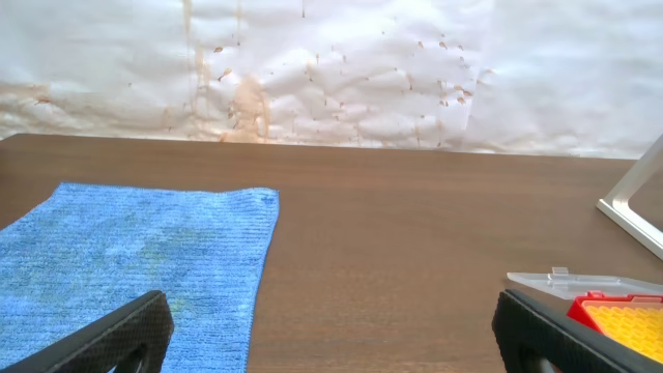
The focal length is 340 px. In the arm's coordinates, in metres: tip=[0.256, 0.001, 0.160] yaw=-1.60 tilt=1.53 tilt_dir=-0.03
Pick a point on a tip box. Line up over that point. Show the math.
Tip box: at (622, 317)
Spot straight below the gripper: below the picture
Error right in the picture ≈ 0.238 m
Error up in the picture ≈ 0.129 m
Picture right, in the arm's axes = (cos(yaw), sin(yaw)) = (cos(-1.60), sin(-1.60)) = (-0.029, -1.000)
Picture up, in the arm's axes = (-sin(yaw), cos(yaw)) = (1.000, -0.029)
Move = error right × picture right + error up × picture up = 0.238 × (-0.029, -1.000) + 0.129 × (1.000, -0.029) = (0.122, -0.242) m
New position = tip + move = (0.256, 0.001) + (0.122, -0.242) = (0.378, -0.241) m
Length of the move = √(0.122² + (-0.242)²) = 0.271 m
Lined up to begin with (within 0.02 m)? 0.271 ≥ 0.02, so no
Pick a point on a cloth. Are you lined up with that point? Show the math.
Cloth: at (123, 258)
Spot straight below the gripper: below the picture
Error right in the picture ≈ -0.207 m
Error up in the picture ≈ 0.180 m
Picture right, in the arm's axes = (cos(yaw), sin(yaw)) = (cos(-1.60), sin(-1.60)) = (-0.029, -1.000)
Picture up, in the arm's axes = (-sin(yaw), cos(yaw)) = (1.000, -0.029)
Move = error right × picture right + error up × picture up = -0.207 × (-0.029, -1.000) + 0.180 × (1.000, -0.029) = (0.186, 0.202) m
New position = tip + move = (0.256, 0.001) + (0.186, 0.202) = (0.442, 0.203) m
Length of the move = √(0.186² + 0.202²) = 0.275 m
Lined up (within 0.02 m)? 0.275 ≥ 0.02, so no
